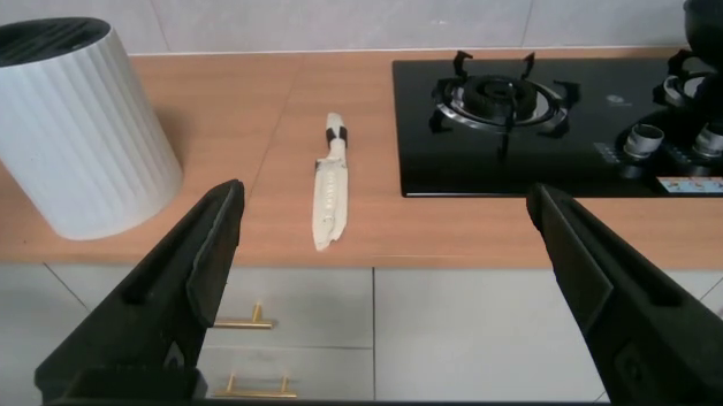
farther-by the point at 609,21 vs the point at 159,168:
13.6 inches
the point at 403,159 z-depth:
20.3 inches
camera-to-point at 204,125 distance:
23.2 inches
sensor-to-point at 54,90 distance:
12.4 inches
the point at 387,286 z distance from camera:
18.2 inches
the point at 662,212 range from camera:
17.9 inches
